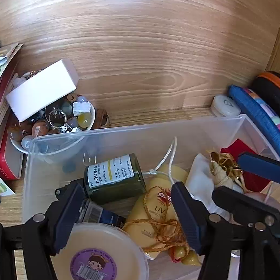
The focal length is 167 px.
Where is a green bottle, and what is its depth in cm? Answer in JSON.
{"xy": [114, 177], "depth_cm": 14.0}
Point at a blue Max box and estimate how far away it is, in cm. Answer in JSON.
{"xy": [100, 212], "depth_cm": 13.8}
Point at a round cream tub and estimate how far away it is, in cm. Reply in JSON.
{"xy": [98, 265], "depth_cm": 8.0}
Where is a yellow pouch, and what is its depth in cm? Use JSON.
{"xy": [157, 211], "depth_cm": 14.2}
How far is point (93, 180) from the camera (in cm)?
14.3
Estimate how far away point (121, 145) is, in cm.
16.2
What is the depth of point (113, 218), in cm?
14.0
